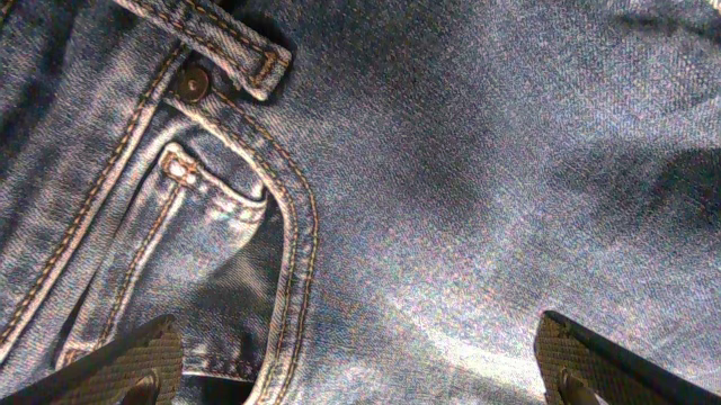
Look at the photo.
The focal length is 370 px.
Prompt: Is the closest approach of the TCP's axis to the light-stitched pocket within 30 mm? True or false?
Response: false

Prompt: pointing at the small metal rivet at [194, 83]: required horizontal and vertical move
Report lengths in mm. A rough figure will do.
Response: 52 mm to the left, 56 mm up

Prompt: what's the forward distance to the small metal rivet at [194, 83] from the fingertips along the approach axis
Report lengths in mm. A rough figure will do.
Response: about 49 mm

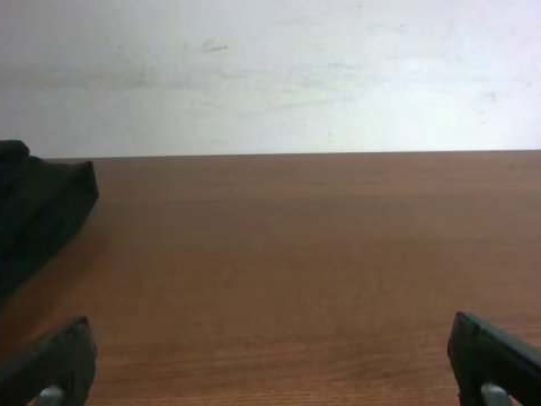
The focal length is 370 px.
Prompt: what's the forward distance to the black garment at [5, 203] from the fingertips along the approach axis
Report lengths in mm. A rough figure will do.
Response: about 220 mm

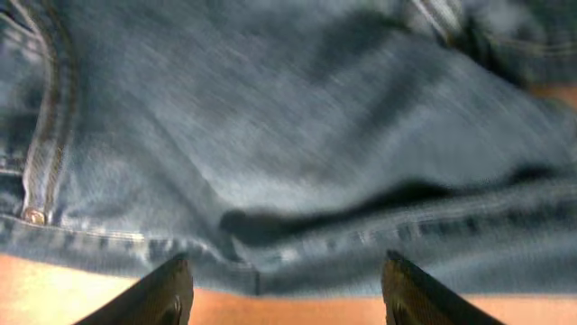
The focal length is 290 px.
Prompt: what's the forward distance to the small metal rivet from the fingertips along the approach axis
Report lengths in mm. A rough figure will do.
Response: about 46 mm

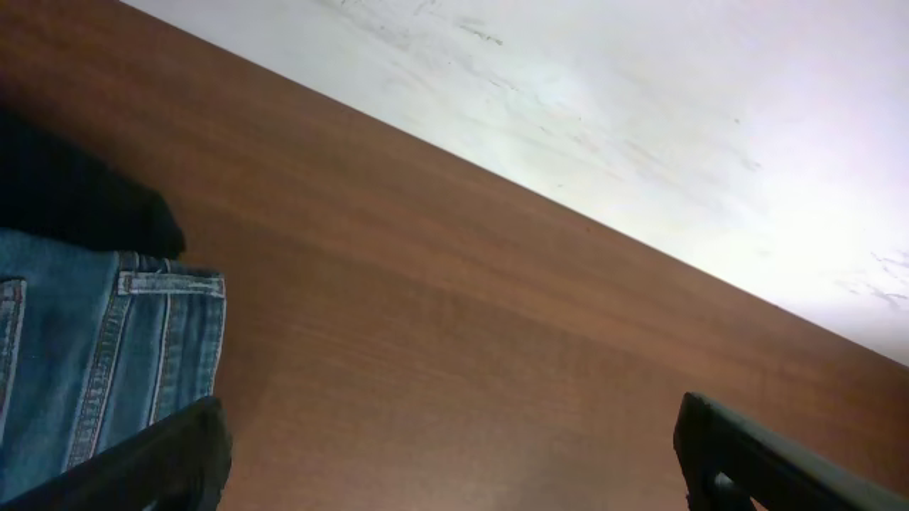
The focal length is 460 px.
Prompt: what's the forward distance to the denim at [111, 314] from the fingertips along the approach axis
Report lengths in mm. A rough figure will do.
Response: about 145 mm

